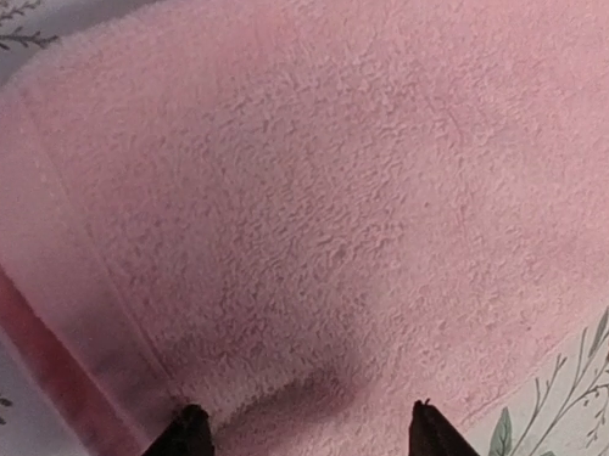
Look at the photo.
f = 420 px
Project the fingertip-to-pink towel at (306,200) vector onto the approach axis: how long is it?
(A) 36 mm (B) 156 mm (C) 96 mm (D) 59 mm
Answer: (A)
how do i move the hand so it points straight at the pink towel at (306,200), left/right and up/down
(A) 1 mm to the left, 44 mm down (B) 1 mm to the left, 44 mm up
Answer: (B)
